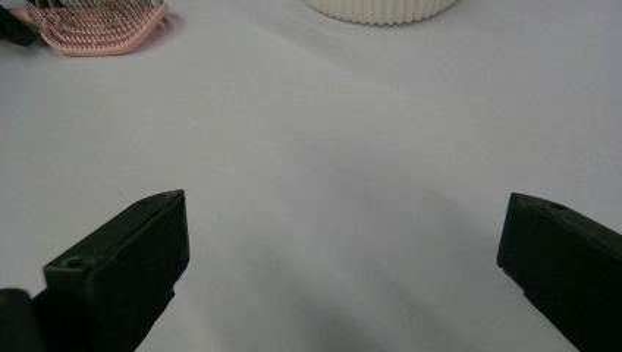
What is the distance between the spot at pixel [445, 103] and the spot at pixel [295, 335], measured point to point?
a. 153mm
b. 285mm
Answer: a. 153mm
What is the distance between the spot at pixel [294, 297] and the spot at pixel [285, 167], measured point to point?
a. 71mm
b. 136mm
c. 260mm
d. 500mm
Answer: a. 71mm
What is the distance between the spot at pixel [201, 121] and the spot at pixel [572, 28], measured point to point?
a. 494mm
b. 137mm
c. 941mm
d. 260mm
Answer: d. 260mm
How far does the spot at pixel [285, 167] lie from the point of view of this shot?
a. 63mm
b. 106mm
c. 178mm
Answer: c. 178mm
Which object lies further away from the lens, the spot at pixel [201, 121] or the spot at pixel [91, 79]?
a. the spot at pixel [201, 121]
b. the spot at pixel [91, 79]
Answer: b. the spot at pixel [91, 79]
Say the depth of the spot at pixel [572, 28].
a. 444mm
b. 217mm
Answer: b. 217mm
